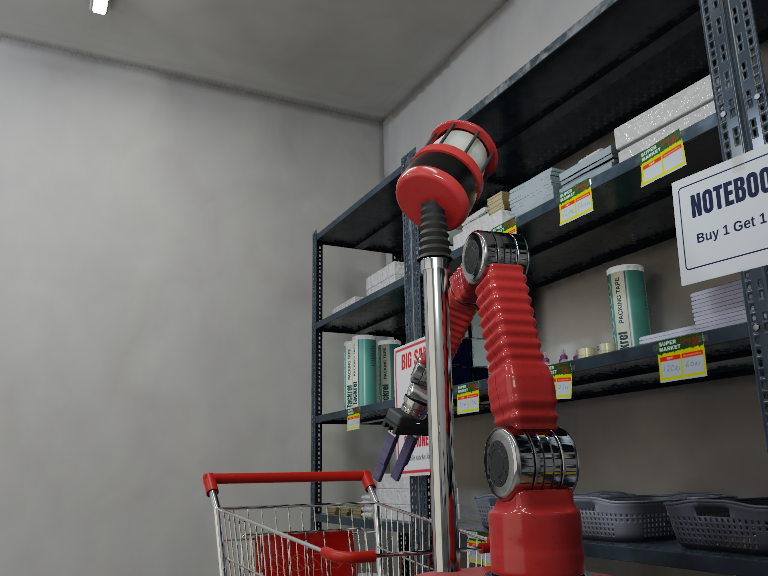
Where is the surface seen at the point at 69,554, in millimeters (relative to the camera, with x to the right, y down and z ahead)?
(-1197, 1014, 2711)

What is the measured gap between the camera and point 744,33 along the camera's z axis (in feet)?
4.260

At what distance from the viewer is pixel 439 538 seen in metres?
1.272

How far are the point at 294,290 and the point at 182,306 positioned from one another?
0.531m

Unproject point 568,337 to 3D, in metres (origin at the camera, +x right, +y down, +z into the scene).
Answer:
(0.611, 0.164, 2.360)

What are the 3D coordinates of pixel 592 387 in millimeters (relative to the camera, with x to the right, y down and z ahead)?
(606, 289, 2069)

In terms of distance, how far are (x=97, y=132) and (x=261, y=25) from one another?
0.867 metres

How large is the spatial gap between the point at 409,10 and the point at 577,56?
1268 millimetres

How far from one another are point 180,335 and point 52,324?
0.508 metres

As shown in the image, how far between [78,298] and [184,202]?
2.083ft

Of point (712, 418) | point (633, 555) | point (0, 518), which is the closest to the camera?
point (633, 555)

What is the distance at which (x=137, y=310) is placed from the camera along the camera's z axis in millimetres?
3037

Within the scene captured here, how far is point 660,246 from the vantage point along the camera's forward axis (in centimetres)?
204.8

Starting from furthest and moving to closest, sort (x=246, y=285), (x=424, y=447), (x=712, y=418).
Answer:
(x=246, y=285)
(x=424, y=447)
(x=712, y=418)

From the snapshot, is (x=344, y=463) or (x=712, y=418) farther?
(x=344, y=463)

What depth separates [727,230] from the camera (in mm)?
1289

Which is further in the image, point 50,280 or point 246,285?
point 246,285

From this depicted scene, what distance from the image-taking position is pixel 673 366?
1369 millimetres

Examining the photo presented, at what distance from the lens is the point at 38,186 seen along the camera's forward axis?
2975 millimetres

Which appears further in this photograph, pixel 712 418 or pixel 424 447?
pixel 424 447

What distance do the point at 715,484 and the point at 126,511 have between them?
216.5cm

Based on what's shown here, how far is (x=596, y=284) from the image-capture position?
89.23 inches

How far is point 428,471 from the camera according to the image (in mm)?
2128
